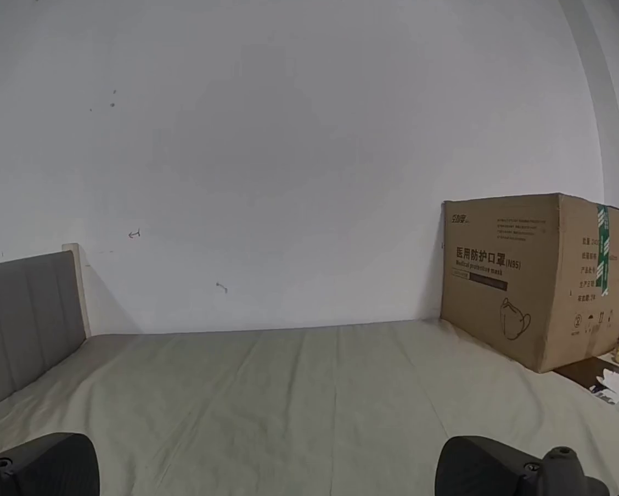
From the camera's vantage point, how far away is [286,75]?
1.124 metres

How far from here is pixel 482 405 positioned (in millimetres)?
568

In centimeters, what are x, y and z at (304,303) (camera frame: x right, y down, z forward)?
(-1.6, 21.3, 119.2)

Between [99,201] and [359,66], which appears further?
[359,66]

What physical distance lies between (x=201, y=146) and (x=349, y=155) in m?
0.560

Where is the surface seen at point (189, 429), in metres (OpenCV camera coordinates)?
(-0.226, 0.347, 0.497)

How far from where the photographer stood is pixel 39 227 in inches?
38.63

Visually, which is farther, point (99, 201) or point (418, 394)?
point (99, 201)

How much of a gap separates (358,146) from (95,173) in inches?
40.97

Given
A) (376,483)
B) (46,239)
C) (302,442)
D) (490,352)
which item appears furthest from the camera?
(46,239)

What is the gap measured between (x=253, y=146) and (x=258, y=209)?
237mm

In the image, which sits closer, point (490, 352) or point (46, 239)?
point (490, 352)

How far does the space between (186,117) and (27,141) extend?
0.752 m

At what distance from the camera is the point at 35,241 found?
0.980m

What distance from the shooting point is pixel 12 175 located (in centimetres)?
93.2

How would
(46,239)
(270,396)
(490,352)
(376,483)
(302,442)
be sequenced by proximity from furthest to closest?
(46,239)
(490,352)
(270,396)
(302,442)
(376,483)

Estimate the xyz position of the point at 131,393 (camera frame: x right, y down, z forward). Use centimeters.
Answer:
(-42.4, 34.4, 60.7)

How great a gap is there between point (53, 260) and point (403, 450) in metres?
1.176

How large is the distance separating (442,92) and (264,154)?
0.842 metres

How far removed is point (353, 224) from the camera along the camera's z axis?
120.9 cm

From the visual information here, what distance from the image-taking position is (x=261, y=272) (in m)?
1.160

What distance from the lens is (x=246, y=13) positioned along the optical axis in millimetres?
1074

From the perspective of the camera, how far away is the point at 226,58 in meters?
1.080
